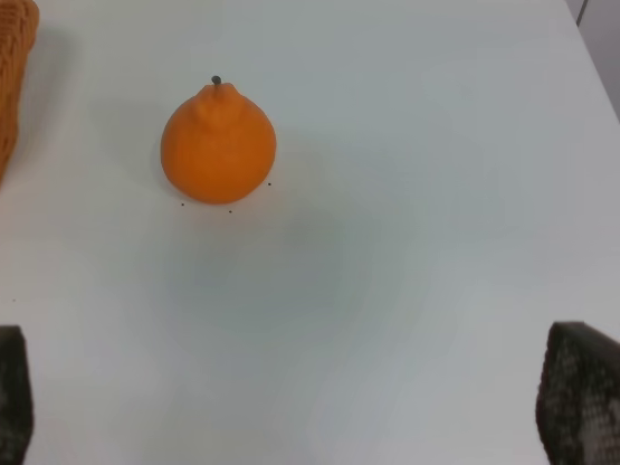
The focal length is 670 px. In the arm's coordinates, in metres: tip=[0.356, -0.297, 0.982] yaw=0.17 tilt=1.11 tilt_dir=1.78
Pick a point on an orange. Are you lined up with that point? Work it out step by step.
Orange: pixel (219, 144)
Going straight down, the gripper lands: below the picture
Gap right in the picture ≈ -0.047 m
Gap up in the picture ≈ 0.269 m
Picture right, in the arm's axes = (cos(yaw), sin(yaw)) = (cos(0.17), sin(0.17)) = (0.986, 0.169)
Picture up, in the arm's axes = (-sin(yaw), cos(yaw)) = (-0.169, 0.986)
Move = gap right × picture right + gap up × picture up = -0.047 × (0.986, 0.169) + 0.269 × (-0.169, 0.986) = (-0.092, 0.257) m
New position = tip + move = (0.356, -0.297) + (-0.092, 0.257) = (0.264, -0.040) m
Length of the move = √((-0.092)² + 0.257²) = 0.273 m
Lined up (within 0.02 m)? 0.273 ≥ 0.02, so no
